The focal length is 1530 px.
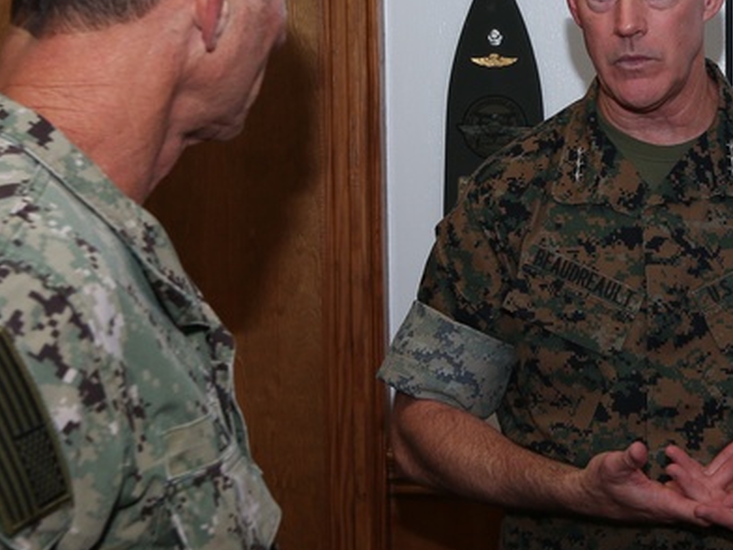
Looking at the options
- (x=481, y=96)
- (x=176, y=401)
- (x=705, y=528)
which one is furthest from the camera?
(x=481, y=96)

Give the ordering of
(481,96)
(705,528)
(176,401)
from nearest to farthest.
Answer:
(176,401), (705,528), (481,96)

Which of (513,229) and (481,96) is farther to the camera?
(481,96)

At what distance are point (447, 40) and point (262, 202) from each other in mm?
407

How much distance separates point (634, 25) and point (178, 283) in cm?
94

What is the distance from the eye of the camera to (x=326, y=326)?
7.54 ft

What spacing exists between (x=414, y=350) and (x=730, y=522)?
465 millimetres

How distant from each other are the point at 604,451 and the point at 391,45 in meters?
0.82

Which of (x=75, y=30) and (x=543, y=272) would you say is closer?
(x=75, y=30)

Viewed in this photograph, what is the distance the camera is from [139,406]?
94cm

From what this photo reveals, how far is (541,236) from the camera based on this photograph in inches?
72.9

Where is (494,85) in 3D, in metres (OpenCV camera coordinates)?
(0.19, -0.28, 2.26)

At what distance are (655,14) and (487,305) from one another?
0.40 metres

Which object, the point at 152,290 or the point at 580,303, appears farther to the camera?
the point at 580,303

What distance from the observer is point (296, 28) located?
2.47m

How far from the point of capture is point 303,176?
8.07 ft

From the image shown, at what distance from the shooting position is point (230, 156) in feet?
8.09

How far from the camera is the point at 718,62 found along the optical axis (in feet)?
7.53

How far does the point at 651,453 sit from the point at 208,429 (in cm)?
89

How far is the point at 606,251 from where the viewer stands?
1822mm

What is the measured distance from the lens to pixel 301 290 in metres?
2.49

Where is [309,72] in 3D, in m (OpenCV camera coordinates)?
(-0.09, -0.32, 2.42)

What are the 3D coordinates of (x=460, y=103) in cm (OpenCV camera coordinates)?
(14, -25, 226)
